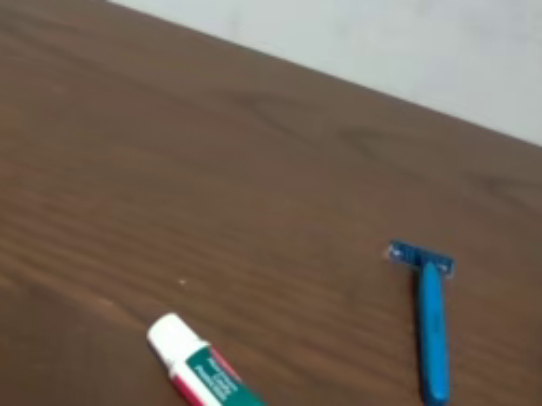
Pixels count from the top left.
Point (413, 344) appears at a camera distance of 369 millimeters.
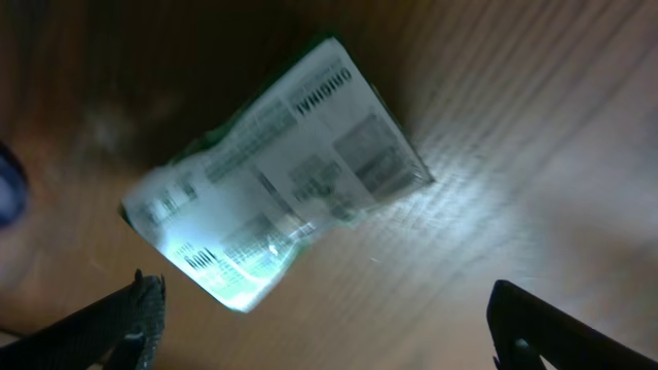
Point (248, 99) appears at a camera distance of 117 millimeters.
